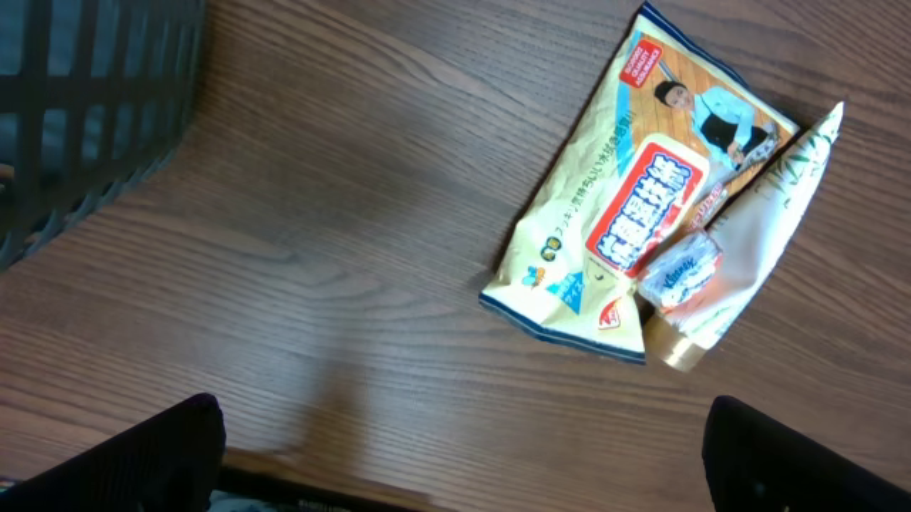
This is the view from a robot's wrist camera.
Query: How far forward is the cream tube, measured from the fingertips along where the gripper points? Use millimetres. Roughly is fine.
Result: About 237 mm along the axis.
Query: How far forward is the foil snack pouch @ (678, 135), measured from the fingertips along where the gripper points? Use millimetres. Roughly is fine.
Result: About 257 mm along the axis.
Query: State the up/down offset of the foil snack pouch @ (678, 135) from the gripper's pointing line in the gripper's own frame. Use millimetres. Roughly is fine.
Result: 7 mm up.
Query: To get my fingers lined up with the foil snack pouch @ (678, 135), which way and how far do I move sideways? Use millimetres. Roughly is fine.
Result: Estimate: 154 mm right.
